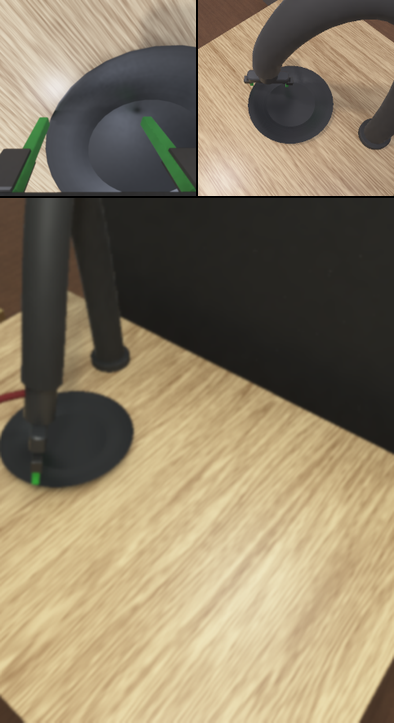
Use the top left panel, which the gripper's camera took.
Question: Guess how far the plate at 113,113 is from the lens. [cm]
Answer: 13.9 centimetres

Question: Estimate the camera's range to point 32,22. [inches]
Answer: 4.5 inches

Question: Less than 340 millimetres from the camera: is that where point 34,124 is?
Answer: yep

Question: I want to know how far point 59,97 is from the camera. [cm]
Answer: 13.6 centimetres

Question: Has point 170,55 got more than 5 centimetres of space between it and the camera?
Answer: yep

